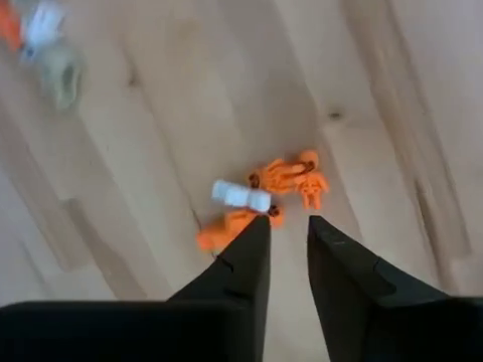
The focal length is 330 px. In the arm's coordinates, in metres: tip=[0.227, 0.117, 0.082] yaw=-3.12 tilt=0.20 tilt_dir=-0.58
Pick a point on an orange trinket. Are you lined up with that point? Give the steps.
Orange trinket: pixel (291, 179)
Going straight down, the gripper lands at: (306, 179)
Error right in the image ~ -0.008 m
Error up in the image ~ 0.000 m
Image right, in the arm's axes = (cos(yaw), sin(yaw)) = (cos(-3.12), sin(-3.12)) = (-1.000, -0.022)
Image up, in the arm's axes = (-sin(yaw), cos(yaw)) = (0.022, -1.000)
Move = error right * image right + error up * image up = -0.008 * (-1.000, -0.022) + 0.000 * (0.022, -1.000) = (0.008, 0.000) m
New position = tip + move = (0.227, 0.117) + (0.008, 0.000) = (0.235, 0.117) m
Length of the move = sqrt(0.008**2 + 0.000**2) = 0.008 m
Lined up (within 0.02 m)? 0.008 < 0.02, so yes
